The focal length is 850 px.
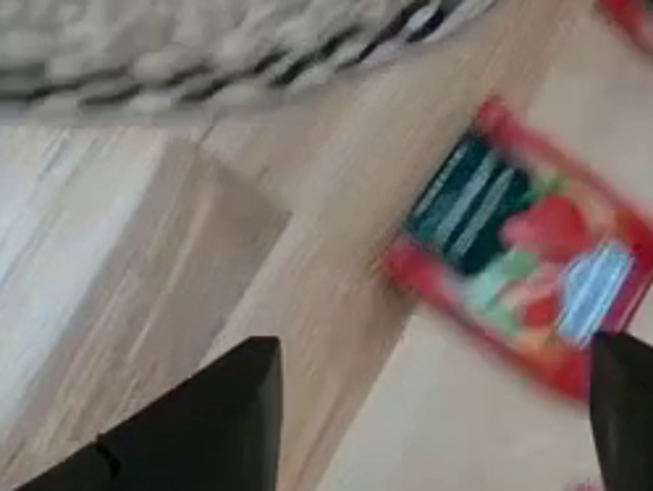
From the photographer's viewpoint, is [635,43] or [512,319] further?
[635,43]

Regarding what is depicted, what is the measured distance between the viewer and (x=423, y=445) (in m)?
0.24

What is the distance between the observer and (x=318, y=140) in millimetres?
244

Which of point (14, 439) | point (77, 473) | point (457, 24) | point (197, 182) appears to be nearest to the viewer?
point (77, 473)

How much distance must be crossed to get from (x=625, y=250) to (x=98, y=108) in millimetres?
159

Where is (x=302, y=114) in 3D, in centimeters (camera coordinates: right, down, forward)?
(-0.7, -3.8, 24.4)

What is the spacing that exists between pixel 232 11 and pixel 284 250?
69mm

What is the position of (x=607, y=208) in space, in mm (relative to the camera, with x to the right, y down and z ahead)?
(87, -11, 259)

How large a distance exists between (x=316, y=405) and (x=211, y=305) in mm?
39

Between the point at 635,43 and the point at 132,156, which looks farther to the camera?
the point at 635,43

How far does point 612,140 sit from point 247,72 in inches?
4.62

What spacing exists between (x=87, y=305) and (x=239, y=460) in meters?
0.15

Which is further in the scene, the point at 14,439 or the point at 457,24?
the point at 457,24

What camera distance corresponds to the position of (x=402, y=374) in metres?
0.24

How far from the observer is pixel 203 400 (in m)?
0.09

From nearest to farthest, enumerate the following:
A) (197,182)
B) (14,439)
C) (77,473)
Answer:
(77,473)
(14,439)
(197,182)

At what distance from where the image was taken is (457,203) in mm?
247

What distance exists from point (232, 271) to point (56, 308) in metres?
0.05

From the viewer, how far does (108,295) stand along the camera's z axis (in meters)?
0.22

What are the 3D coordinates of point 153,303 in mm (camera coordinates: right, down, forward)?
(-45, 15, 226)

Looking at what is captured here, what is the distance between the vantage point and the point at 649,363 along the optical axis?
0.306 feet

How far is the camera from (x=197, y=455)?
0.07m

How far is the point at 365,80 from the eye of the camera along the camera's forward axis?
250mm
